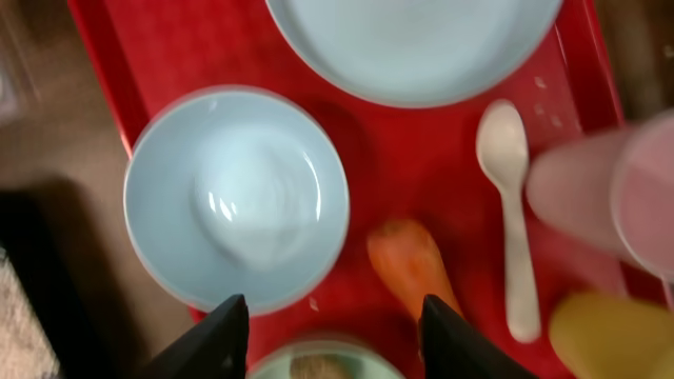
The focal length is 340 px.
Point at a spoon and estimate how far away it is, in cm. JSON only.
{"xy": [501, 136], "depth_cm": 21.4}
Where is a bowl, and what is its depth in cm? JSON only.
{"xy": [237, 190], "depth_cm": 22.2}
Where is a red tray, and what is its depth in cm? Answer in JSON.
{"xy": [174, 46], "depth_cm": 21.7}
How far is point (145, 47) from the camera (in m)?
0.217
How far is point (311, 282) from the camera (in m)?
0.185
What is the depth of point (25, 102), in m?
0.221
